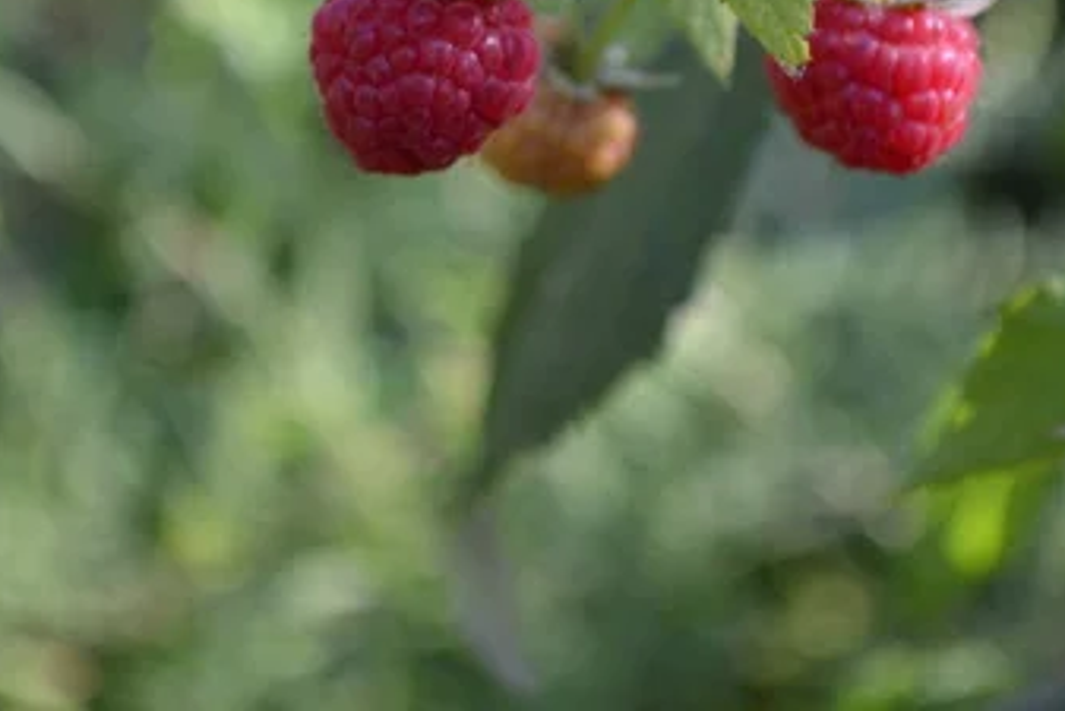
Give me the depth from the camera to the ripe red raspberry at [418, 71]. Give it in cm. 28.1
